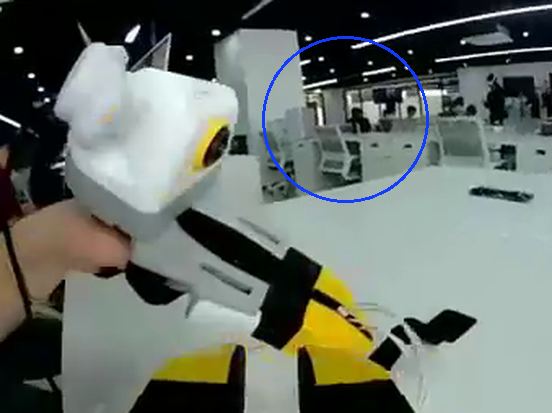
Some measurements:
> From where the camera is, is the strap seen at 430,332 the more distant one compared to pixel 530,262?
nope
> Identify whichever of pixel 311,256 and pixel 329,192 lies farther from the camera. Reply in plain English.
I'd go with pixel 329,192.
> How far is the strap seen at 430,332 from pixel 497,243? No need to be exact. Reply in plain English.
I'd say 26 cm.
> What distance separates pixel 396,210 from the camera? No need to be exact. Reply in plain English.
Around 66 cm.
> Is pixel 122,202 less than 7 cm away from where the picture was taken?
nope
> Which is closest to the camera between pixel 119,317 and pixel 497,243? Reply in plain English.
Pixel 119,317 is closest.
